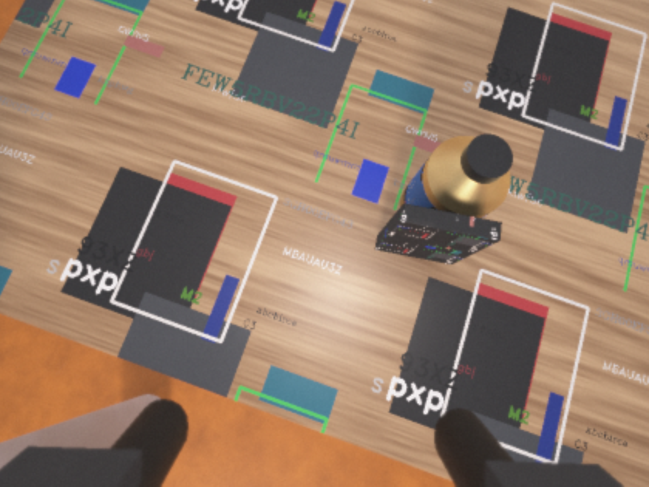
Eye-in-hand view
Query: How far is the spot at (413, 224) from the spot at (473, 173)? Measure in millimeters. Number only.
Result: 51
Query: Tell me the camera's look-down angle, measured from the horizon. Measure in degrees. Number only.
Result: 78
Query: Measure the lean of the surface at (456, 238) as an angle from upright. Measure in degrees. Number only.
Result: 1
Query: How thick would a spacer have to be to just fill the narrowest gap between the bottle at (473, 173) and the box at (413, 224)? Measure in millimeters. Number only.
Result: 4
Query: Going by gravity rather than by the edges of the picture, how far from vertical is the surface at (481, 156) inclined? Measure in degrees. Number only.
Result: 90
